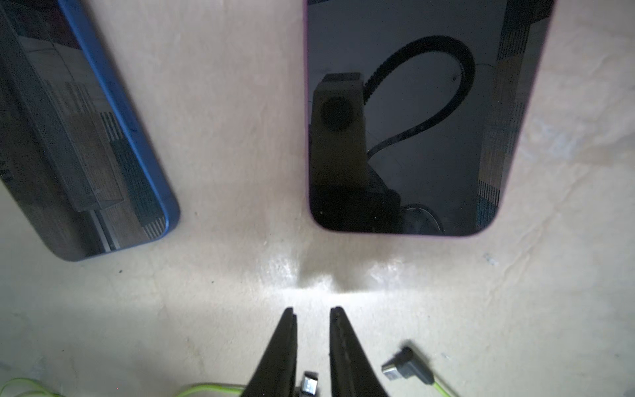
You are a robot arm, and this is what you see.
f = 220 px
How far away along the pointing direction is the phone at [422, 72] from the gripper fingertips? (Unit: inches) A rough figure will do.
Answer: 1 inch
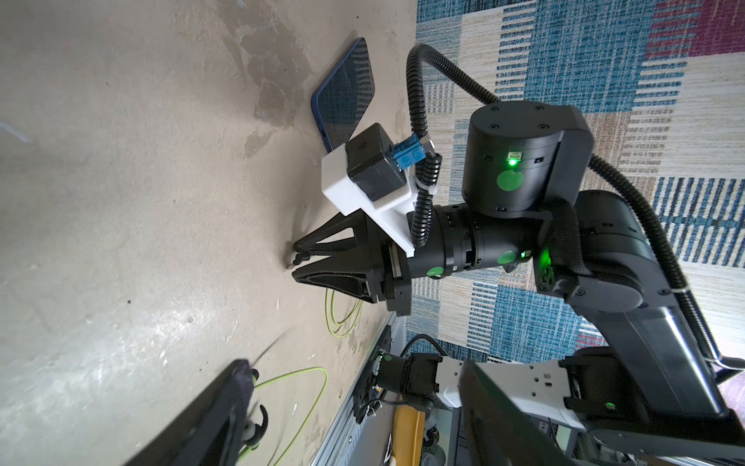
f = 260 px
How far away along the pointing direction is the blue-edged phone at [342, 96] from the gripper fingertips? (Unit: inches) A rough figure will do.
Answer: 10 inches
